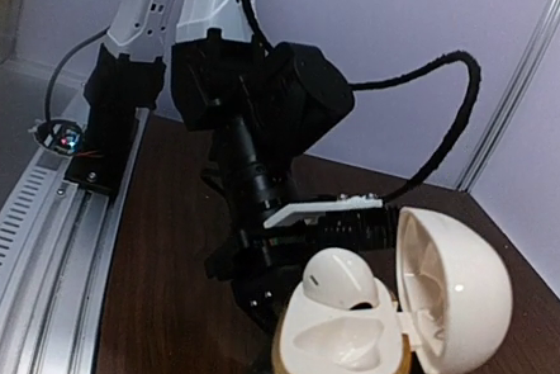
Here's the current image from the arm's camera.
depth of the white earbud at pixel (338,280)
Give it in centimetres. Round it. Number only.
8
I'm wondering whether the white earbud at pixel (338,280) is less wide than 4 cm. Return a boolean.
True
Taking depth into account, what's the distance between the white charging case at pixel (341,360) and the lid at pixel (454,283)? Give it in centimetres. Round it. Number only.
2
